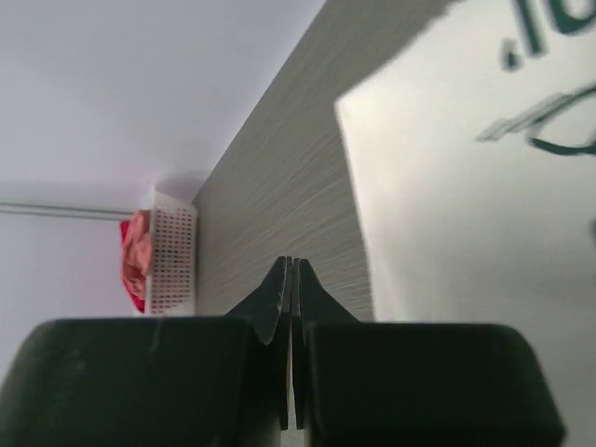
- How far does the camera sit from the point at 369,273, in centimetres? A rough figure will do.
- Its depth is about 30 cm.
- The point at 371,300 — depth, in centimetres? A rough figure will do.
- The depth is 29 cm.
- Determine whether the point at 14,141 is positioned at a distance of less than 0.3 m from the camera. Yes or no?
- No.
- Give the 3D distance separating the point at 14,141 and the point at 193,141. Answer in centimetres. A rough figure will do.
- They're about 30 cm apart.
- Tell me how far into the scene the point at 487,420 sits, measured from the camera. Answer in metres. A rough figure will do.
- It's roughly 0.03 m from the lens.
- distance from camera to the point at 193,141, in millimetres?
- Approximately 648 mm.
